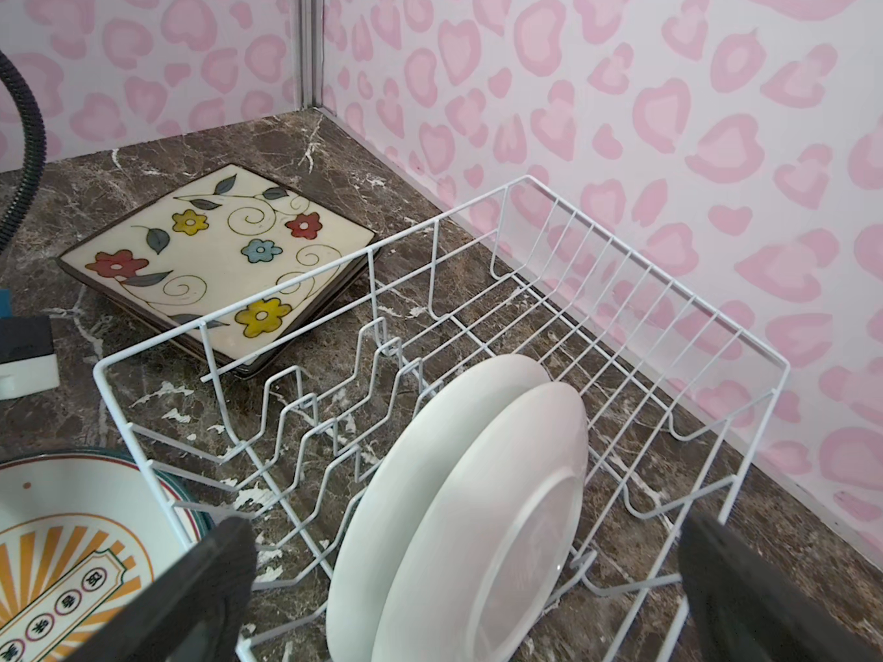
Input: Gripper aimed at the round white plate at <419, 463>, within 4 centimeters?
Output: Nope
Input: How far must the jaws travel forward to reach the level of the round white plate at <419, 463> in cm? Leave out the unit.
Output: 9.0
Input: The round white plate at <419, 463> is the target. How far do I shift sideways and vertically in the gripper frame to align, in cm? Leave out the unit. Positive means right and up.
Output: [-2.3, -7.4]
